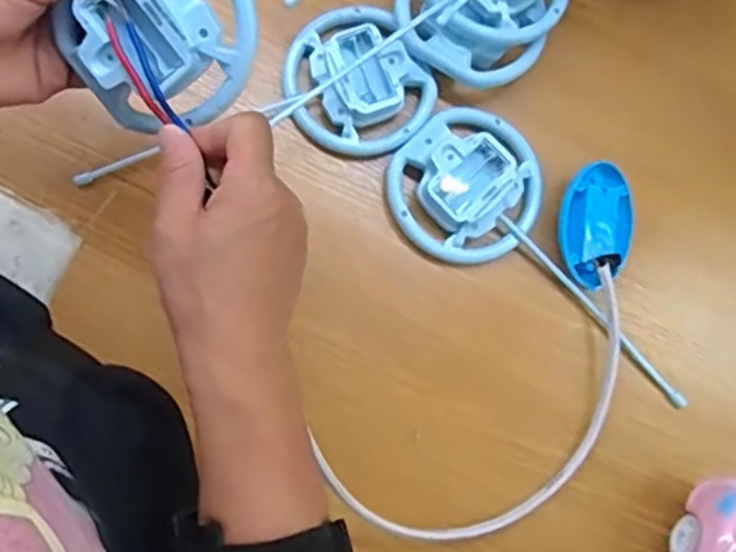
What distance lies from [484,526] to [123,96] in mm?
335

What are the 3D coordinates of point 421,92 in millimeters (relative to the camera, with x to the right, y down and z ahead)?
(34, -130, 509)

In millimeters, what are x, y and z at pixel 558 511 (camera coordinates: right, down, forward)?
(116, 145, 494)

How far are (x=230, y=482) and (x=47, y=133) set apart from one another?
0.303 meters

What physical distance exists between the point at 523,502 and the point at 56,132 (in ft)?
1.278

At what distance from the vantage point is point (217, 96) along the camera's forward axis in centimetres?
35.3

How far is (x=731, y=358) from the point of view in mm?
525

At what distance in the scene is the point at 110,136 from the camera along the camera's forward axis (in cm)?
48.1

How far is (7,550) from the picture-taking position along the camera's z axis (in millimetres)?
161

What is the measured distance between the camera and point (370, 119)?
494 mm

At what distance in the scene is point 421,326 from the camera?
0.497 metres

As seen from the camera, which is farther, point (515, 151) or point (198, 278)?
point (515, 151)

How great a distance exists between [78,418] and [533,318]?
1.006ft

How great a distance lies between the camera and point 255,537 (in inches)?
11.81

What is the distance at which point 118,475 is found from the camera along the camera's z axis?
1.035 feet

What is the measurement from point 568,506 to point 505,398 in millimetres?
74

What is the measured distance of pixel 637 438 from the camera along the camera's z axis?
0.503 metres

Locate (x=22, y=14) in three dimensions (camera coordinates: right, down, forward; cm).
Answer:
(-16.5, -12.5, 32.9)

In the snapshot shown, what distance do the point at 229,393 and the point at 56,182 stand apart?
0.257m
